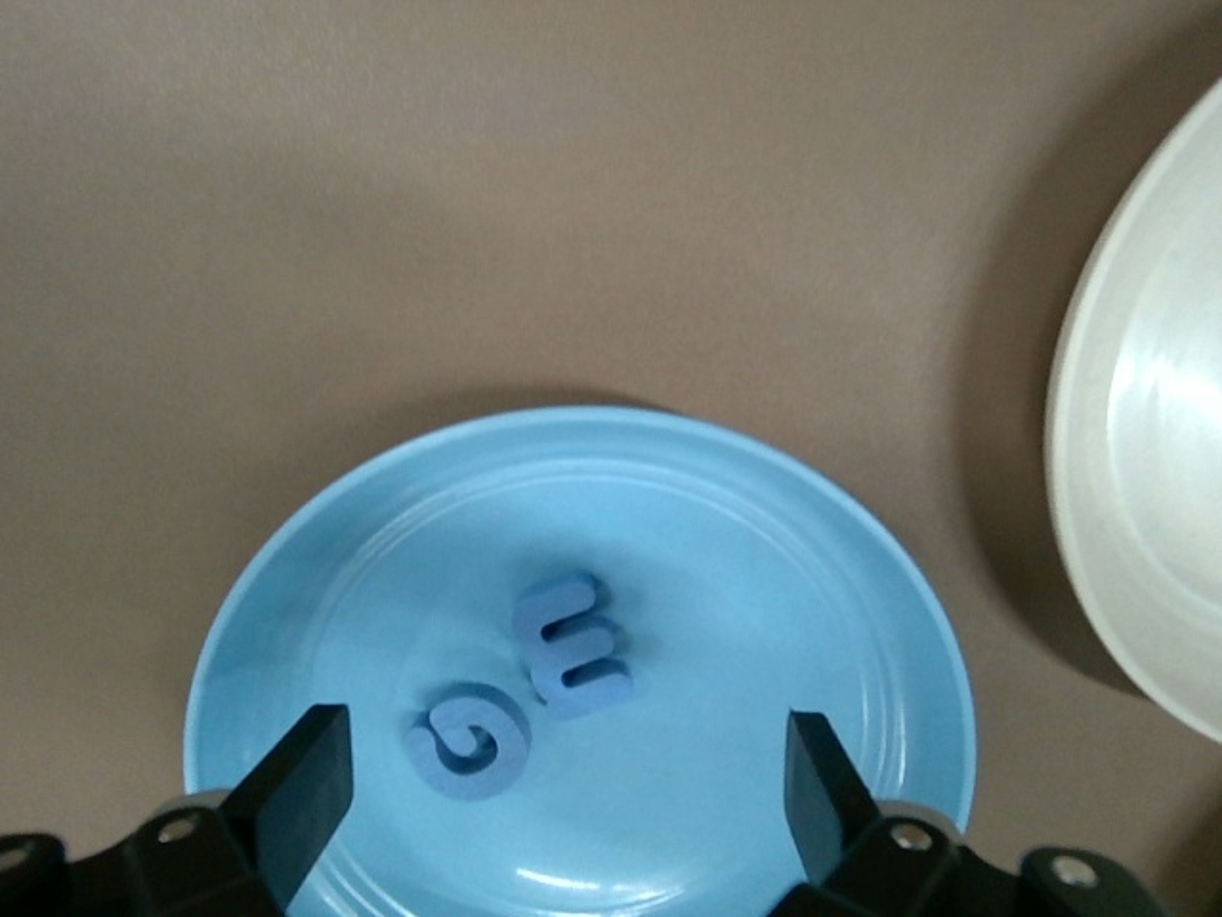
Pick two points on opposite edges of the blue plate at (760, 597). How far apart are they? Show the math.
Actual size: about 17.9 cm
Edges: (201, 661), (961, 661)
Size in the image = 961 - 201 = 760 px
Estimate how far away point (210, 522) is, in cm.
19.1
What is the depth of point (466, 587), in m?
0.192
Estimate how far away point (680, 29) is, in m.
0.167
